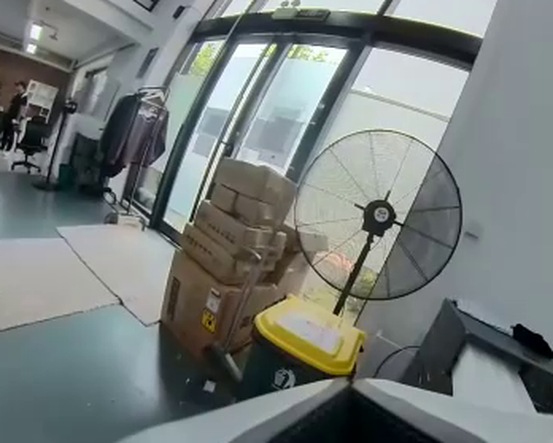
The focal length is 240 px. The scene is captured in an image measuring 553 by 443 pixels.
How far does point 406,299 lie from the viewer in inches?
45.75

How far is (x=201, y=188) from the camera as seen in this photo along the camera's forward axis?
2585 millimetres

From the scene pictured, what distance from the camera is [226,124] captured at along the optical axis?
2.50 metres

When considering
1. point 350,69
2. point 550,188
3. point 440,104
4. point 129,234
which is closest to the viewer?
point 550,188

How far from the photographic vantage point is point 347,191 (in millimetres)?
1077

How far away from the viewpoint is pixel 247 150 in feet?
7.75

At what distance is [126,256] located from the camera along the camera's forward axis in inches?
80.76

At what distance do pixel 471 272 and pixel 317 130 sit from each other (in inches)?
62.26

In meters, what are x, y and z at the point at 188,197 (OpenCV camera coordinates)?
(-0.975, -0.274, 2.753)

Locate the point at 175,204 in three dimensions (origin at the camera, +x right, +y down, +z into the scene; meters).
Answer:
(-1.171, -0.219, 2.872)

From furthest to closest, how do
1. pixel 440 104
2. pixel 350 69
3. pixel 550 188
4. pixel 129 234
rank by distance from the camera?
pixel 129 234, pixel 350 69, pixel 440 104, pixel 550 188

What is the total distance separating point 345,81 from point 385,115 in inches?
18.59

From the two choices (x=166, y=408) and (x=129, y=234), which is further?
(x=129, y=234)

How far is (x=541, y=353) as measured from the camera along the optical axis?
0.42m

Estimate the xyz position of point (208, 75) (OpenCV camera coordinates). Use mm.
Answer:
(-847, -1701, 2761)

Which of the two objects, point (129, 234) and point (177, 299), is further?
point (129, 234)

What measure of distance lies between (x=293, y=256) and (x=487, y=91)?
1.58 metres

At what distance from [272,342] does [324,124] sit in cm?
173.6

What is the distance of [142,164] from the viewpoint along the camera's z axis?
2.80 m

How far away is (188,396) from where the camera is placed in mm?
944

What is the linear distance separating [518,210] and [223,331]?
1693 millimetres

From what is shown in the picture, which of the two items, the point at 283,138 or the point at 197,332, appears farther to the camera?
the point at 283,138

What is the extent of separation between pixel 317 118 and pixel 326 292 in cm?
143.9
